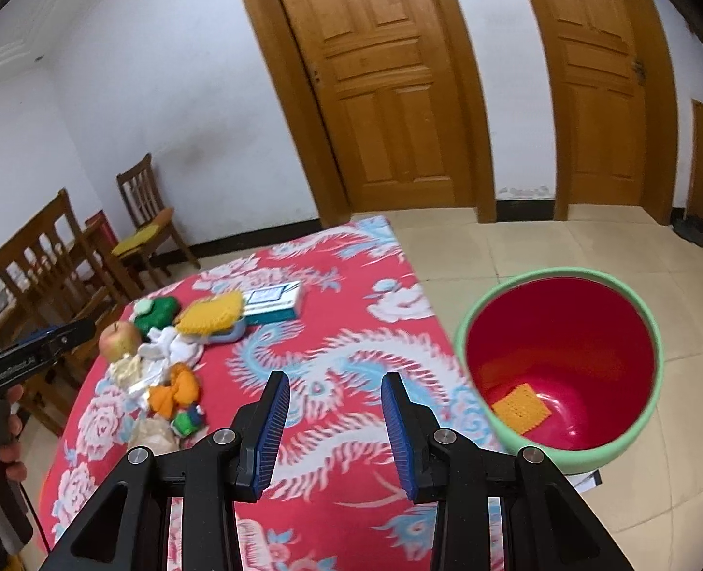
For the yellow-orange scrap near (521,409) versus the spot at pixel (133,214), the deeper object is the spot at pixel (133,214).
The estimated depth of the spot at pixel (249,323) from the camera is 343 mm.
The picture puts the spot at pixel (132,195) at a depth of 1634 mm.
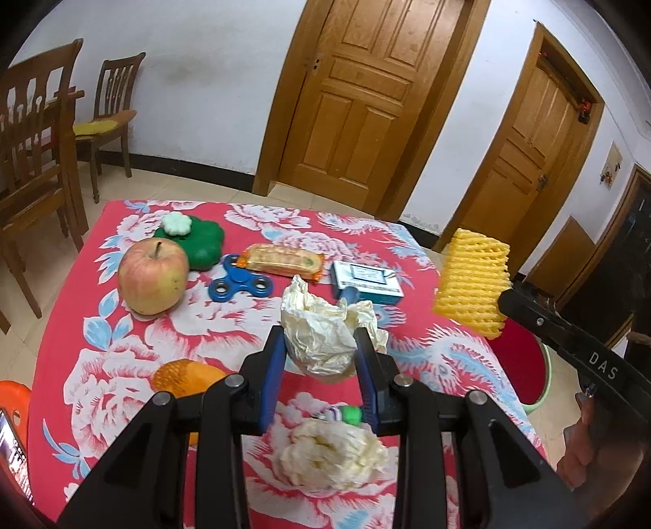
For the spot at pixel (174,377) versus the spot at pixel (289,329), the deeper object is the spot at pixel (174,377).
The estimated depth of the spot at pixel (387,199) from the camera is 1629 mm.
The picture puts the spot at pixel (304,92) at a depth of 1352 mm.
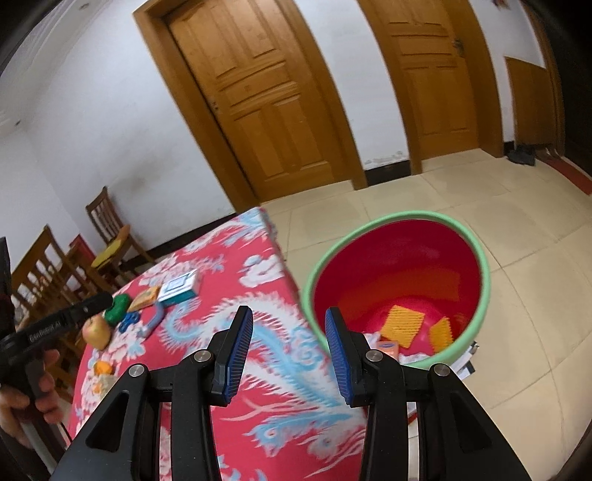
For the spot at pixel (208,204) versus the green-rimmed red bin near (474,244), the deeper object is the spot at pixel (208,204).
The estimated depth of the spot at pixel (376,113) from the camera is 1162 mm.
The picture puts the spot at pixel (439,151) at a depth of 1435 mm.
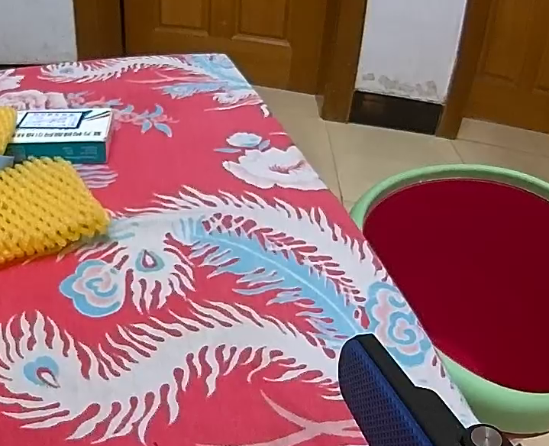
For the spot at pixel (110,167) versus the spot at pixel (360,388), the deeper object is the spot at pixel (110,167).
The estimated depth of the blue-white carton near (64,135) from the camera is 294 mm.
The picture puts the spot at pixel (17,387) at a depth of 168 mm.
